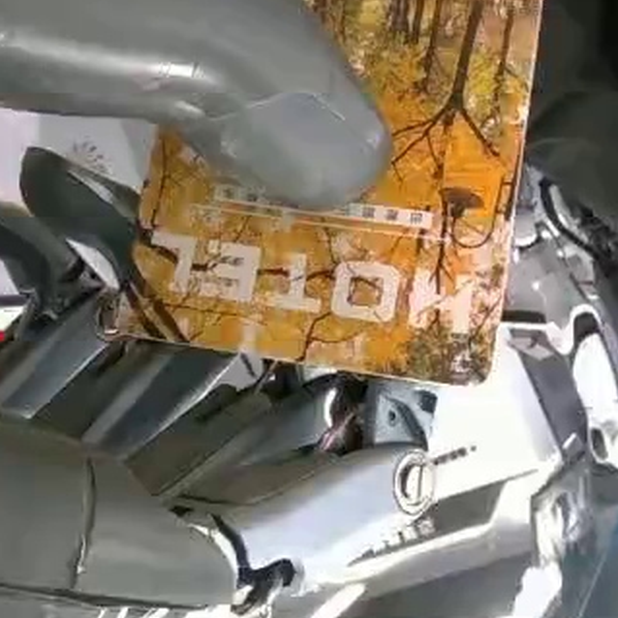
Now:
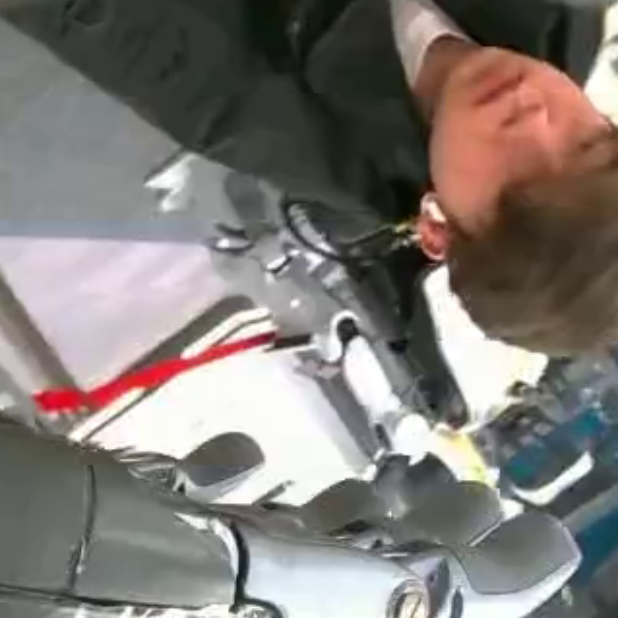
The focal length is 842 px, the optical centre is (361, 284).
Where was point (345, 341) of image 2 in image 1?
[580, 337]
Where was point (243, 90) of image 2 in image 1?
[577, 91]
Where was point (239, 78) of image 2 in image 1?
[577, 78]
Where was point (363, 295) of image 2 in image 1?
[607, 291]
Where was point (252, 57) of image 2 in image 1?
[598, 59]
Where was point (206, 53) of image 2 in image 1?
[552, 45]
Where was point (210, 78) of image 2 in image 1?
[550, 73]
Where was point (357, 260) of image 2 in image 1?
[608, 254]
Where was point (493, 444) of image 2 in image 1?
out of view
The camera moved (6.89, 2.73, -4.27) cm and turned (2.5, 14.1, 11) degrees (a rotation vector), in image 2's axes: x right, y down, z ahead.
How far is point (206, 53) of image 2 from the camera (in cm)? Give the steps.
Match in image 1: (552, 45)
Lens distortion: small
With the camera's turn undone = (552, 45) rotated by (-2.5, -14.1, -11) degrees = (298, 77)
Shift in x = 298 − 206 = 92 px
Pixels from centre = 298 − 361 = -63 px
Depth = (focal length × move right − pixels from centre × move ahead) ÷ shift = (842 × 6.89 − (-63) × (-4.27)) ÷ 92 = (5801.38 − 269.01) ÷ 92 = 5532.37 ÷ 92 = 60.1 cm
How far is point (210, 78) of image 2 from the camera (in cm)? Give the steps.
Match in image 1: (550, 73)
Lens distortion: small
With the camera's turn undone = (550, 73) rotated by (-2.5, -14.1, -11) degrees = (301, 104)
Shift in x = 301 − 210 = 91 px
Pixels from centre = 301 − 361 = -60 px
Depth = (focal length × move right − pixels from centre × move ahead) ÷ shift = (842 × 6.89 − (-60) × (-4.27)) ÷ 91 = (5801.38 − 256.2) ÷ 91 = 5545.18 ÷ 91 = 60.9 cm
